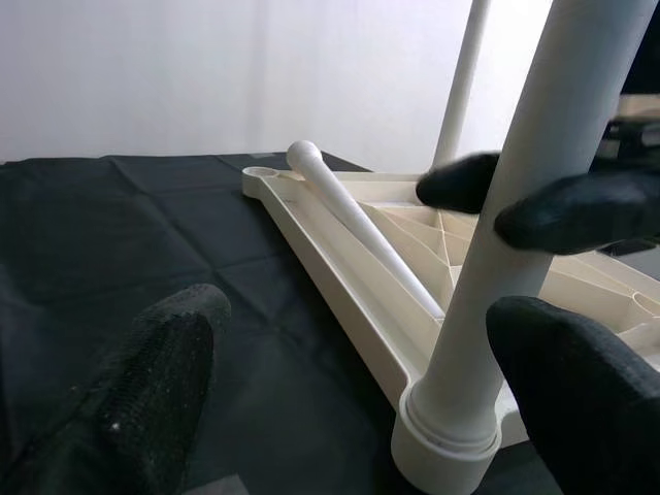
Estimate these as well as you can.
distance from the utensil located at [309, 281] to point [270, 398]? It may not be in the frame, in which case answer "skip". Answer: skip
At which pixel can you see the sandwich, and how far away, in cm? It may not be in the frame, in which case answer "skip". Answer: skip
Compared with point [575, 358], is point [539, 114] closer to the camera? (yes/no) Answer: No
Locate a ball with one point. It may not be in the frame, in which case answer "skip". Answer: skip
Any loose leg in view? (yes/no) Answer: Yes
